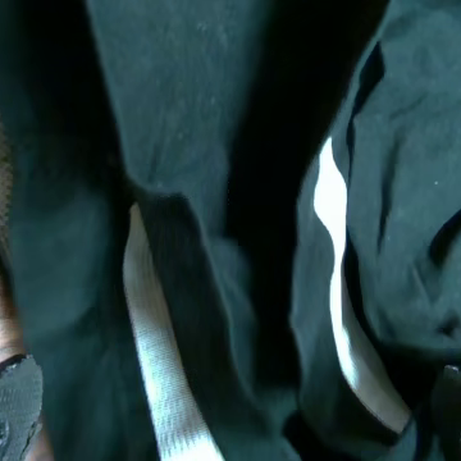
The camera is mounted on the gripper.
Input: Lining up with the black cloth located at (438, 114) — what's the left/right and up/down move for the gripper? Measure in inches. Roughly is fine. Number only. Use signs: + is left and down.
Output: [-3, -2]
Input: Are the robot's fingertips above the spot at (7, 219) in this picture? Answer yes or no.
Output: No.
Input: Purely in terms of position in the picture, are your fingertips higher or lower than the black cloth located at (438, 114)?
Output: Lower.
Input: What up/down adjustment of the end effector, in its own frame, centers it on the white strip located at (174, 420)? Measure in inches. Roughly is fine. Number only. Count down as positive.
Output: 1
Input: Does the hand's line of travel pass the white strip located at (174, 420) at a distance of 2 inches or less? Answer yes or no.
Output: Yes.
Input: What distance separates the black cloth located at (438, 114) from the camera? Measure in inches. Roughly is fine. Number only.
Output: 6
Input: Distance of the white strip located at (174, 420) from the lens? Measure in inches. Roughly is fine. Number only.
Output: 4
